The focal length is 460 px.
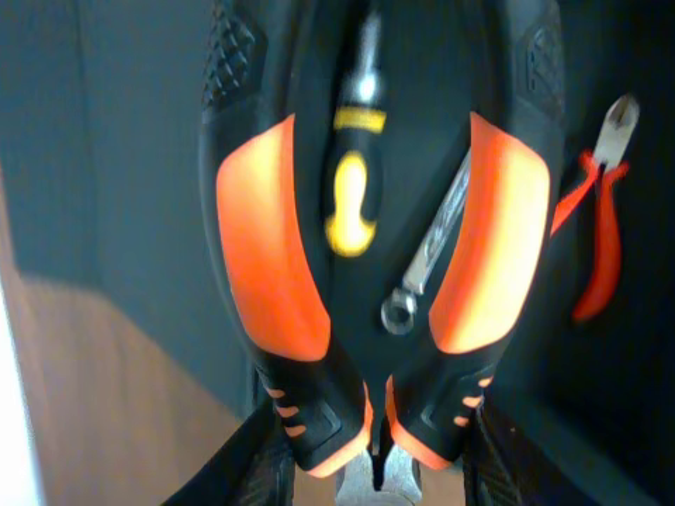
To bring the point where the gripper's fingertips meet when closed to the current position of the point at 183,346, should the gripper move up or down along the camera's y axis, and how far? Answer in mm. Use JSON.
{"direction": "down", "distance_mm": 30}

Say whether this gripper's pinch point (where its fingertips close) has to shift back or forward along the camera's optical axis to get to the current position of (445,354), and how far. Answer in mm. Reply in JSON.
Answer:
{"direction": "back", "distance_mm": 22}

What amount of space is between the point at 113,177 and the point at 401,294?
200 mm

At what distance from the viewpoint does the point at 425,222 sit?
0.786ft

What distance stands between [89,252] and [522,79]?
33.4 centimetres

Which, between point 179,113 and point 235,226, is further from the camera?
point 179,113

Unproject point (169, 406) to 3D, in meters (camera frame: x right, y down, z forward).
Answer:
(-0.122, 0.112, 0.345)

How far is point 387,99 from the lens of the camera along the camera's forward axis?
0.754 ft

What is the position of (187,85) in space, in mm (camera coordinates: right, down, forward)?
(-85, -96, 269)

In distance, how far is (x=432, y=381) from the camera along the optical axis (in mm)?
75

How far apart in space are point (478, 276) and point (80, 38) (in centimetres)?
30.8

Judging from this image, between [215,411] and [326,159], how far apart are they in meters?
0.205

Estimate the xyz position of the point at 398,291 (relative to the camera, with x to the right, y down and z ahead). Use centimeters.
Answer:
(3.4, 2.1, 25.1)

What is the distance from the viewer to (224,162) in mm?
64

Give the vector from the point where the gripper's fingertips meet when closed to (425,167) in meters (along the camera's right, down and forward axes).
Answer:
(0.037, -0.078, 0.137)

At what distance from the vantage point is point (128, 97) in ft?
0.937

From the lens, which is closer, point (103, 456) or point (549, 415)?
point (549, 415)

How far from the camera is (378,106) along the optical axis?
0.709 feet

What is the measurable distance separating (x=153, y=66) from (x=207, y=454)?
266 mm

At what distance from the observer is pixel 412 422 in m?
0.077

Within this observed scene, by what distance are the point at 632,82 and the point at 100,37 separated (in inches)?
11.35

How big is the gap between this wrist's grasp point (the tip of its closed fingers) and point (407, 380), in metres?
0.020

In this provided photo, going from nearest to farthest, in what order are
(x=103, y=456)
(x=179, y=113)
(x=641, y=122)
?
1. (x=641, y=122)
2. (x=179, y=113)
3. (x=103, y=456)

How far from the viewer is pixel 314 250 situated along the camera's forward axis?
249mm

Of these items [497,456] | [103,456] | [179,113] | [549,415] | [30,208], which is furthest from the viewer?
[103,456]

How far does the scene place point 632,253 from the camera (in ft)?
0.679

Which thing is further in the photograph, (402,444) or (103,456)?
(103,456)
